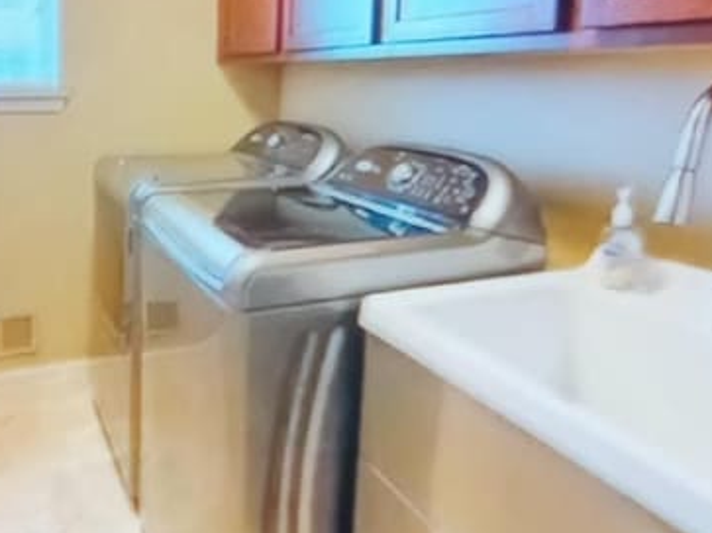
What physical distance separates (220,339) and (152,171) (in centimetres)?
120

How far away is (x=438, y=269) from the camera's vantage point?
1456mm

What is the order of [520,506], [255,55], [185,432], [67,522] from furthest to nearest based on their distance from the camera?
[255,55]
[67,522]
[185,432]
[520,506]

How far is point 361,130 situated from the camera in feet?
8.44

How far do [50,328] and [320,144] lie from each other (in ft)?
4.41

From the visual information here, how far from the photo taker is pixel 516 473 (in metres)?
0.99

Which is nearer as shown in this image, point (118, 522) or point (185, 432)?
point (185, 432)

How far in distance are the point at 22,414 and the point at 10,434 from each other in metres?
0.15

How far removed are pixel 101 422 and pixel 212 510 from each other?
1.34 meters

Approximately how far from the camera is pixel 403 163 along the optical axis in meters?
1.95

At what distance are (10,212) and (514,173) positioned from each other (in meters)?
1.92

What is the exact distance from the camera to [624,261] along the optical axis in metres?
1.42

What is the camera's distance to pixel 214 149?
3.10 metres

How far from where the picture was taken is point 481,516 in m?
1.05

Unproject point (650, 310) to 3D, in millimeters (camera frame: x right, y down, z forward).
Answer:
(482, 71, 1377)

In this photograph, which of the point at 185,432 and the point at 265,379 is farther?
the point at 185,432

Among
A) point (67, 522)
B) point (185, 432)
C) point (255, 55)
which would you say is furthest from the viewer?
point (255, 55)

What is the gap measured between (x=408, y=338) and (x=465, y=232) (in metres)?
0.46

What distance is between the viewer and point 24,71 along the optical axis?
2772 millimetres

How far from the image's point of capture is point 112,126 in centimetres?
291

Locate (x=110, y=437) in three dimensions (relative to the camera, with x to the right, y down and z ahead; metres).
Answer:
(-0.80, 0.56, 2.50)

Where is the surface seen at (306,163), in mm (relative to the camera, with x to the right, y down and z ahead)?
(-160, -329, 2484)

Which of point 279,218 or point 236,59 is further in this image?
point 236,59
